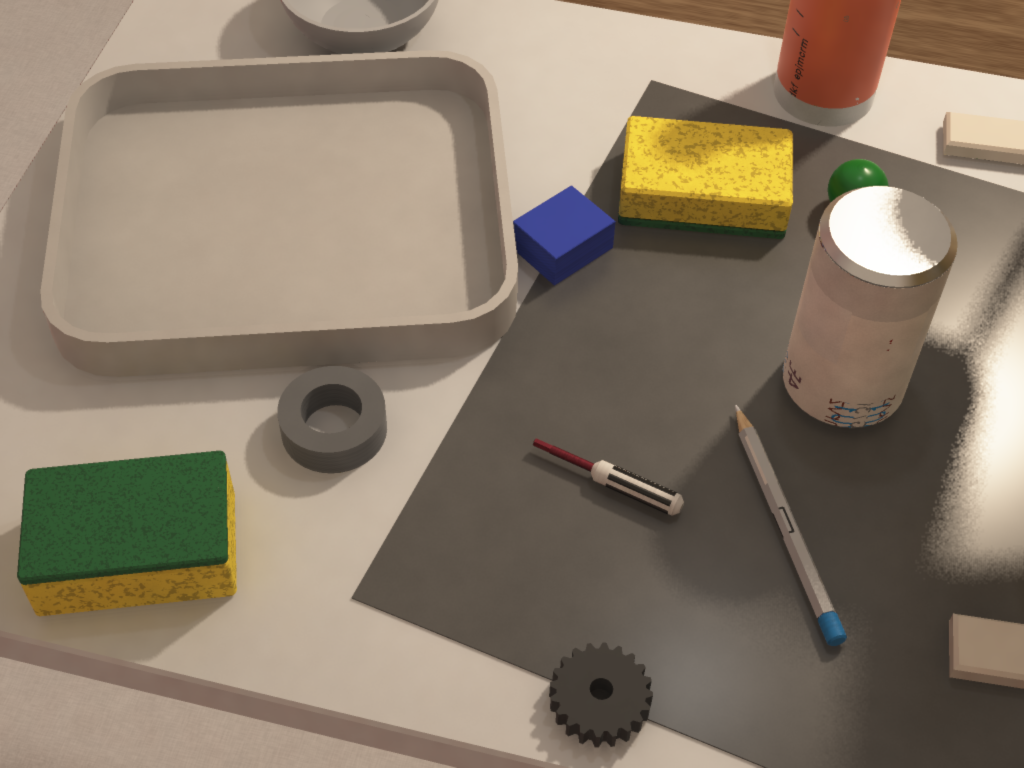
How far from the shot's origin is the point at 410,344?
811 mm

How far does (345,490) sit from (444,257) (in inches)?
6.48

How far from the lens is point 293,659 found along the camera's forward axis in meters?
0.713

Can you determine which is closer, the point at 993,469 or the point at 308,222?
the point at 993,469

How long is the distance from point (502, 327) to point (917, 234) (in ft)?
0.758

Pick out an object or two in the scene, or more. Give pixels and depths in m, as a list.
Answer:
- block (563,234): 0.849 m
- screwdriver (622,481): 0.762 m

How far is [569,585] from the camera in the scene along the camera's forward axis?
73.8 cm

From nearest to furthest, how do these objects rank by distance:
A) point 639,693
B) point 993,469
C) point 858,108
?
1. point 639,693
2. point 993,469
3. point 858,108

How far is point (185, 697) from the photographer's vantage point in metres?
0.724

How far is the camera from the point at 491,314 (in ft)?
2.650

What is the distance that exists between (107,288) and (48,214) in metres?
0.076

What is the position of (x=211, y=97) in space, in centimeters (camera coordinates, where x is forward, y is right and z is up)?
(94.0, -18.9, 18.0)

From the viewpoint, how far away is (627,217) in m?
0.881

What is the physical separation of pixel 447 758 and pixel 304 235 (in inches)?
12.81

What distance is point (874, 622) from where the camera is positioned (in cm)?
72.8

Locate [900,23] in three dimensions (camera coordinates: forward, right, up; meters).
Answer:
(1.247, 0.323, 0.300)

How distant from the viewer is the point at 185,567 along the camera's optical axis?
705 millimetres

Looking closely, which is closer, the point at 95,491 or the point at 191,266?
the point at 95,491
